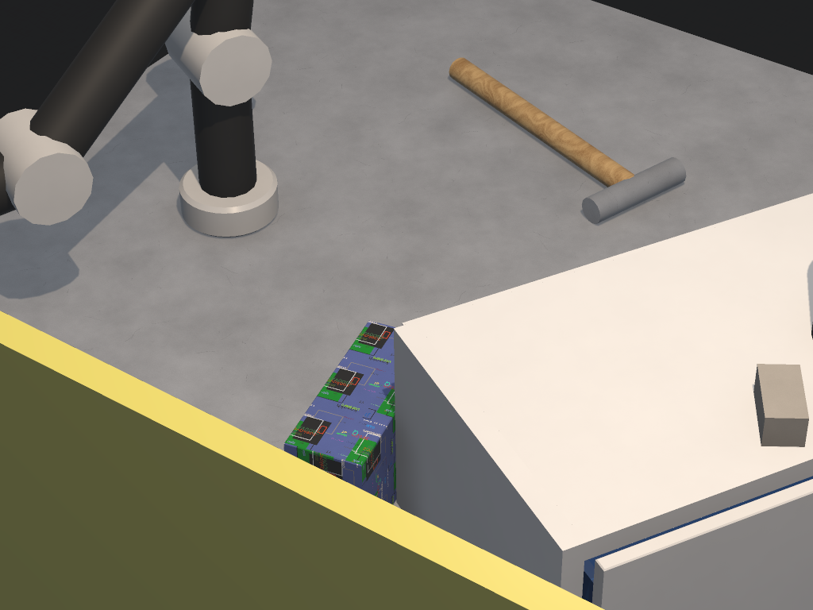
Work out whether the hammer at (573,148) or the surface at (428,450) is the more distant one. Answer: the hammer at (573,148)
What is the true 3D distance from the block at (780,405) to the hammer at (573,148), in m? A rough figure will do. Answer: 0.6 m
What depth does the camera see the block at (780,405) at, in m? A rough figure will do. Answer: 1.4 m
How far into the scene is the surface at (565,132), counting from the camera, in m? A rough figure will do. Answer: 2.0 m
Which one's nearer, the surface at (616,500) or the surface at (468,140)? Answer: the surface at (616,500)
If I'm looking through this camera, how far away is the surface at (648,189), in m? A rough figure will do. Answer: 2.0 m
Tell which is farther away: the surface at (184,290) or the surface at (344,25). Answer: the surface at (344,25)
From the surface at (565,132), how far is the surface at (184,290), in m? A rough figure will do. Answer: 0.4 m
